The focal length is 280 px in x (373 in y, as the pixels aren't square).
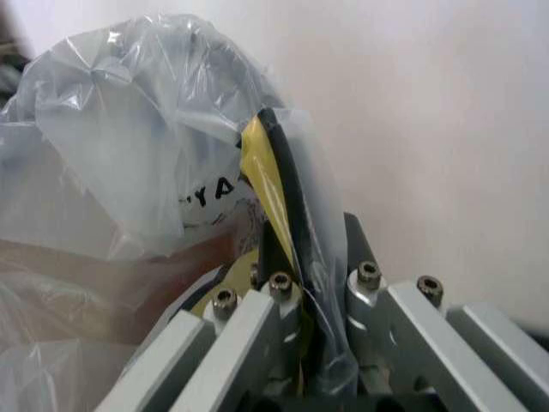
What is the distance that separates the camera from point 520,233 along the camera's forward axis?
1.146ft

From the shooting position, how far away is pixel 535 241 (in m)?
0.34

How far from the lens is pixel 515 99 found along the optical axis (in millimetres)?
306

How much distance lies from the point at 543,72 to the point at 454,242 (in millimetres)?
180

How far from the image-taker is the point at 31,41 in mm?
792

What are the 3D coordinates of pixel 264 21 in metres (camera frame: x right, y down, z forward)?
(-0.011, -0.212, 0.419)

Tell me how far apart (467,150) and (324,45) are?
0.696 ft

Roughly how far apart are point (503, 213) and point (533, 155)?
62 millimetres

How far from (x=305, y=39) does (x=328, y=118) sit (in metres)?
0.09

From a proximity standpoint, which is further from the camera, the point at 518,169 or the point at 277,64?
the point at 277,64

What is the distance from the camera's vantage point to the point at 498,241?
36.5cm

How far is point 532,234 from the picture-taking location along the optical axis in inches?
13.53

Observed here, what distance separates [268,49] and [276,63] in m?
0.02

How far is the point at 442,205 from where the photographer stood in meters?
0.39

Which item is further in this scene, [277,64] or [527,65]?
[277,64]

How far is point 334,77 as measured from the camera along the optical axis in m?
0.40

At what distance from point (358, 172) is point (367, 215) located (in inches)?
2.30

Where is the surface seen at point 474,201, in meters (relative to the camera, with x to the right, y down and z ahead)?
(0.268, -0.006, 0.363)

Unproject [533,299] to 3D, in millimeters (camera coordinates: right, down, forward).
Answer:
(353, 93, 369)

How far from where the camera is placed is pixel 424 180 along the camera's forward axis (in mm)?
385
